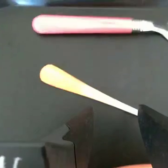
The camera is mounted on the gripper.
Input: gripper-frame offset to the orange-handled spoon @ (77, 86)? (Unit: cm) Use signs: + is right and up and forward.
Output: -3.2, 0.5, 3.2
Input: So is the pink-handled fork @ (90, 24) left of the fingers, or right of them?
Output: left
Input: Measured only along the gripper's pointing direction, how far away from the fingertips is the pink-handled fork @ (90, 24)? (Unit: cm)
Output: 5.9
